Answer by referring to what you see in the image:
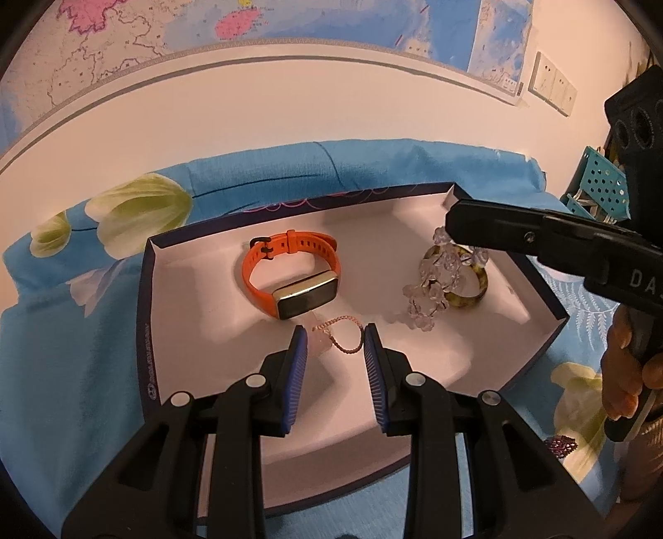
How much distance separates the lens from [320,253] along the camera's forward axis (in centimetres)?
18.9

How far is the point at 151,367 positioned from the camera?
4.25 inches

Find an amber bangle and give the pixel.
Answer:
(468, 286)

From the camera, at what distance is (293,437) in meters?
0.11

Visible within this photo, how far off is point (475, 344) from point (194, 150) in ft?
0.96

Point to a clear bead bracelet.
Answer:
(435,286)

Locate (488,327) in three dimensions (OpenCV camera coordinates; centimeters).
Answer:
(12.1, 4.7, 16.9)

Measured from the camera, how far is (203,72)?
0.15 metres

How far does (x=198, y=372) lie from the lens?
0.418 feet

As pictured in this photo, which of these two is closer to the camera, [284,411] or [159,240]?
[284,411]

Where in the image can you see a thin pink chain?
(344, 334)

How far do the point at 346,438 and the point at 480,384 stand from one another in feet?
0.32

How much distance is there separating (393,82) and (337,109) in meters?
0.07

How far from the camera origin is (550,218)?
2.78 inches

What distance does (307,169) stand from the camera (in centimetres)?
24.0

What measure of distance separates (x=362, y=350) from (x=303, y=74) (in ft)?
0.78

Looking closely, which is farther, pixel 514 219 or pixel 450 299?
pixel 450 299

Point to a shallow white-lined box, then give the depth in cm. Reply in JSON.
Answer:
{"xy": [146, 315], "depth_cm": 12.6}

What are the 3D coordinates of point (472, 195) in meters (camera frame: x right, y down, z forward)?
(0.200, -0.104, 0.319)

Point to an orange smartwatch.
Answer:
(290, 276)

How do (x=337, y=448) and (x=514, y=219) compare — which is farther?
(x=337, y=448)

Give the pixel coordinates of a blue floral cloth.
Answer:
[75, 373]

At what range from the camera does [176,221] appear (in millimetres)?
218
